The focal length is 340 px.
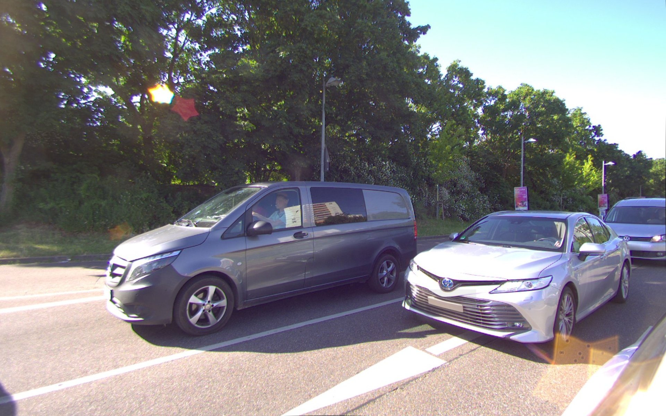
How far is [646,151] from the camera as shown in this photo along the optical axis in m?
57.2

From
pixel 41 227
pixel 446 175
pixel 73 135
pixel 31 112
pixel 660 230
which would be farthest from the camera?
pixel 446 175

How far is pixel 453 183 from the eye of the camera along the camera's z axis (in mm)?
26445

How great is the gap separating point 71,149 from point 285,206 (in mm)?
13125

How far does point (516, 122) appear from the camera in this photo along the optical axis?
92.4 feet

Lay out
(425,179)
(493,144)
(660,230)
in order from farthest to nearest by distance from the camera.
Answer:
(493,144)
(425,179)
(660,230)

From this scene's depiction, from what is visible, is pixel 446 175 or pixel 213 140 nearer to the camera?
pixel 213 140

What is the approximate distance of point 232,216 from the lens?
4.30 m

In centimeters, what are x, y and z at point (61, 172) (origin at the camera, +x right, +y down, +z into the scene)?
(-1033, -119, 1333)

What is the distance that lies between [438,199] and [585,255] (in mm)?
19524

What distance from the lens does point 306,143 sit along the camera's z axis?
16790mm

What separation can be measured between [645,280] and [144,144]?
59.4ft

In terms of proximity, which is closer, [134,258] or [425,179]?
[134,258]

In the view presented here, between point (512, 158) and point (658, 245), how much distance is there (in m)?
23.6

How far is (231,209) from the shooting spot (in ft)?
14.9

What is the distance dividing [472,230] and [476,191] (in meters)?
25.6

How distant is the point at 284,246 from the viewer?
4660 millimetres

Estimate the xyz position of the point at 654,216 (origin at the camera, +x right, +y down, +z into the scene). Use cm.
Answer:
(1057, 40, 1119)

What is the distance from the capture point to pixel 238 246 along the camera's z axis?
426 cm

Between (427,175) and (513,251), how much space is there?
2181cm

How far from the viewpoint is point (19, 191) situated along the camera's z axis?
1188cm

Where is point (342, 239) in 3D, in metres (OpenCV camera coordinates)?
(0.22, 0.53, 5.33)

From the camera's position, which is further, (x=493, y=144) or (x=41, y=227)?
(x=493, y=144)
